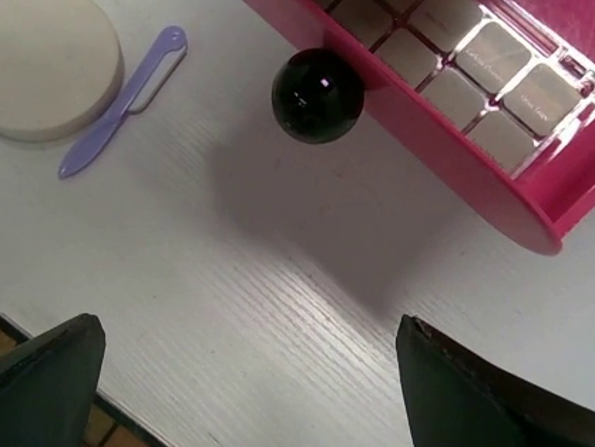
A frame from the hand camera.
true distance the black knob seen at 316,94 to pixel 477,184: 0.058 meters
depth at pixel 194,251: 0.286 meters
